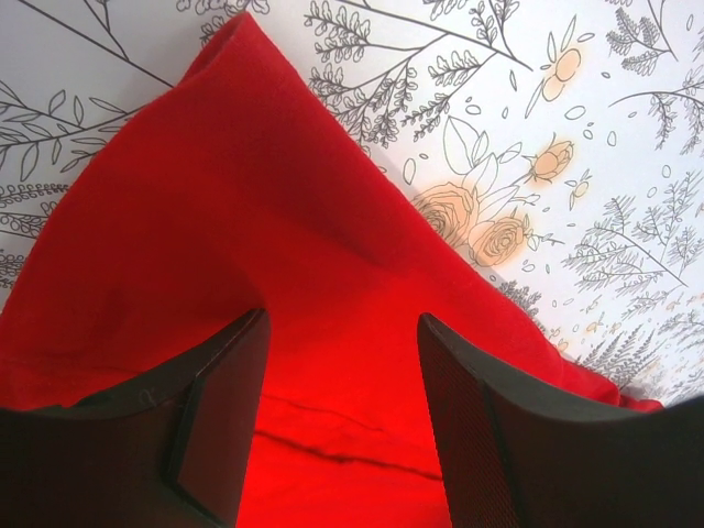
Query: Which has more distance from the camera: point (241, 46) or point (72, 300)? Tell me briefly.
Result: Seen from the camera, of point (72, 300) and point (241, 46) the further one is point (72, 300).
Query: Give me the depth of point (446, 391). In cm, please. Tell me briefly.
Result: Point (446, 391) is at a depth of 10.5cm.
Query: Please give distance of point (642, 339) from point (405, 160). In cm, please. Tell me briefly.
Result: The distance separating point (642, 339) and point (405, 160) is roughly 31.2cm.
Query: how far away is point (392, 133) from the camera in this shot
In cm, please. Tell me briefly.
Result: From the lens, point (392, 133) is about 13.5cm away.
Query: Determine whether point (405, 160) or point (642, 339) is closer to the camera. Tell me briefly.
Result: Of point (405, 160) and point (642, 339), the camera is closer to point (405, 160).
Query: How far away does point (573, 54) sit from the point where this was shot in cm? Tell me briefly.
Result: Point (573, 54) lies at roughly 14.3cm from the camera.
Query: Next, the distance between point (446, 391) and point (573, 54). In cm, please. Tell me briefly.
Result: Straight-line distance, point (446, 391) to point (573, 54): 12.1cm.
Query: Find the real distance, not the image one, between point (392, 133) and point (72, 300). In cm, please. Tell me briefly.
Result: Point (392, 133) and point (72, 300) sit about 10.5cm from each other.
